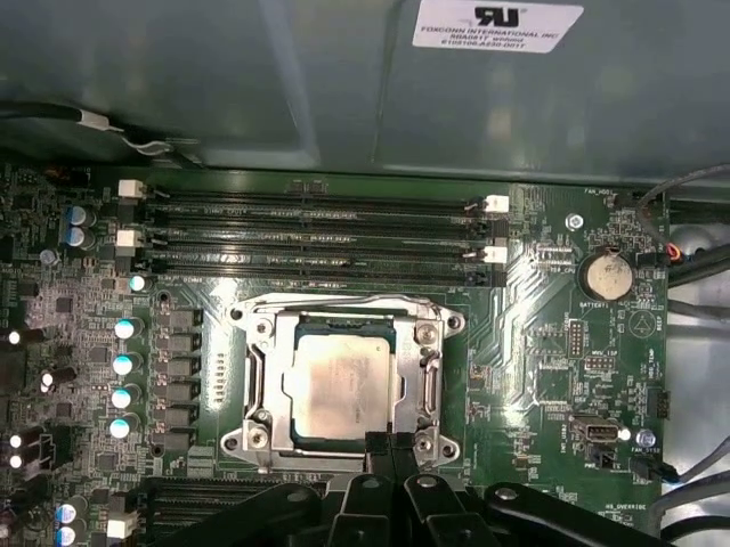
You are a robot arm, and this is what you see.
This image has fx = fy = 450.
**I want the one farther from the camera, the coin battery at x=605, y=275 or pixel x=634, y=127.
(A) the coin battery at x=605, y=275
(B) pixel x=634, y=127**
A

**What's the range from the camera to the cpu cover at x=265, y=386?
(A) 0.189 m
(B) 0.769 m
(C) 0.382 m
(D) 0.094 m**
A

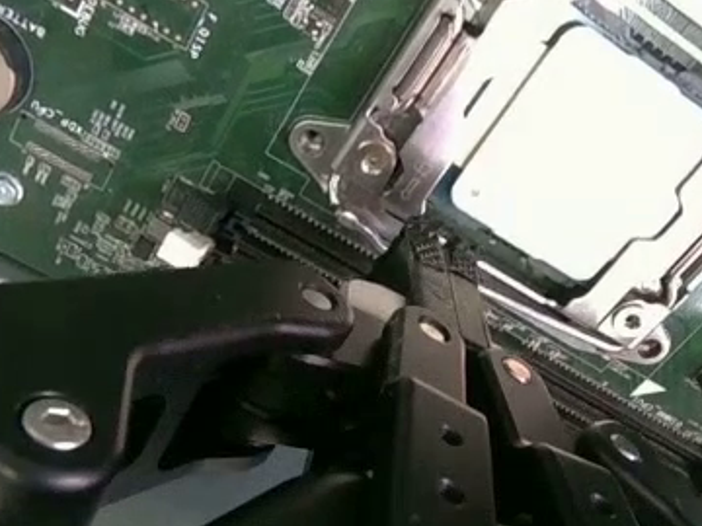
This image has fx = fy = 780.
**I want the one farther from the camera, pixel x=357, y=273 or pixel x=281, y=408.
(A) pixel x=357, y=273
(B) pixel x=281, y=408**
A

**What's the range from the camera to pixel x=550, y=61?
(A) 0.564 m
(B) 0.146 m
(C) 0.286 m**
B

